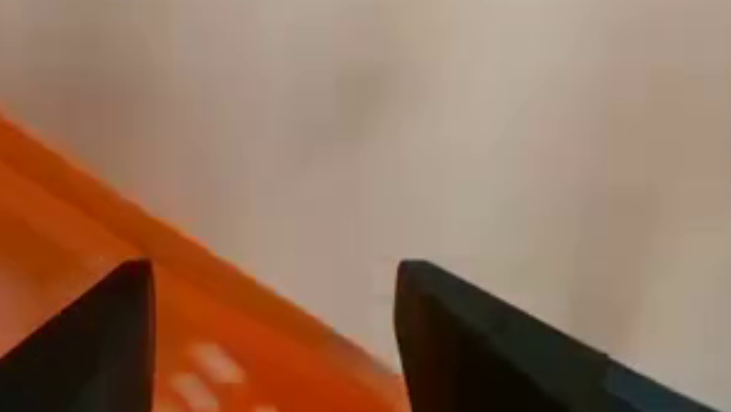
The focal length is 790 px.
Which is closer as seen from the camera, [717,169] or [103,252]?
[103,252]

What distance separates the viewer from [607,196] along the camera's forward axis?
208 mm

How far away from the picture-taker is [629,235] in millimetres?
215

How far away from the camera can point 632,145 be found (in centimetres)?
20.8

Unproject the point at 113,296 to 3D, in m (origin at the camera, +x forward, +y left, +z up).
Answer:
(0.089, 0.029, -0.010)

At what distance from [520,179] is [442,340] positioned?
0.104 metres

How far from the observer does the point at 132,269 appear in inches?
3.90

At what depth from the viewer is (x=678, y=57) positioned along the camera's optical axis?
0.208 m

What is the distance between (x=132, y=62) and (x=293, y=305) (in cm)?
6.2

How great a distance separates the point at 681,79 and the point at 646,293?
55 millimetres

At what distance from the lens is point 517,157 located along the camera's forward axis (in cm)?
19.1

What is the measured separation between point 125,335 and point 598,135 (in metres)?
0.148

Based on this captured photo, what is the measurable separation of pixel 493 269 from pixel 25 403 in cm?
14.5

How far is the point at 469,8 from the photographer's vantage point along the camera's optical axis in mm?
174

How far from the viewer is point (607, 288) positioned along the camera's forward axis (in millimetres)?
216

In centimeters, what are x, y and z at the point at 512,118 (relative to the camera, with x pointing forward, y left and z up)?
(18.8, -3.2, 2.0)

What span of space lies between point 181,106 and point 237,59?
0.014 metres

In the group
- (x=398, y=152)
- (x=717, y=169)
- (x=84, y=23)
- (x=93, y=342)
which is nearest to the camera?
(x=93, y=342)

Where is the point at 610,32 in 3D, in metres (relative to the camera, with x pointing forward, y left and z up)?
(0.195, -0.055, 0.040)

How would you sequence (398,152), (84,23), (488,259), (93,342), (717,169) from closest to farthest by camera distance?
(93,342) → (84,23) → (398,152) → (488,259) → (717,169)

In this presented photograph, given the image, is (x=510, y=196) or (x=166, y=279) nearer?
(x=166, y=279)

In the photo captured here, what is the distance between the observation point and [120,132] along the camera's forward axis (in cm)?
14.3

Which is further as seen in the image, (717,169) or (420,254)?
(717,169)
